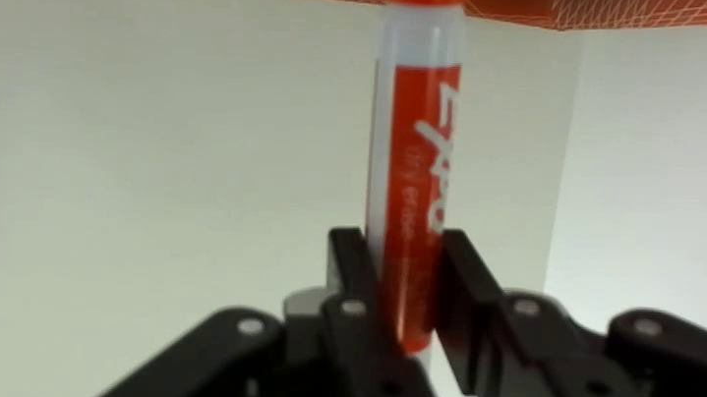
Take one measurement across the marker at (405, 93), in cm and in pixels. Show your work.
Real size ~ 1.6 cm
Opposite edges: (374, 90), (456, 100)
Size in pixels = sqrt((456 - 374)**2 + (100 - 90)**2) = 83 px
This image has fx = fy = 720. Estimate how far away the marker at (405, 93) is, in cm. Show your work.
Depth = focal length * real size / size in pixels = 720 * 1.6 / 83 = 13.9 cm
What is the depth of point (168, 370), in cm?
10.8
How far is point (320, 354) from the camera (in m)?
0.122
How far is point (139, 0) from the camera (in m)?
1.122
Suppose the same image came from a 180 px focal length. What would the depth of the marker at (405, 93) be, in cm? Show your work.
Depth = focal length * real size / size in pixels = 180 * 1.6 / 83 = 3.5 cm
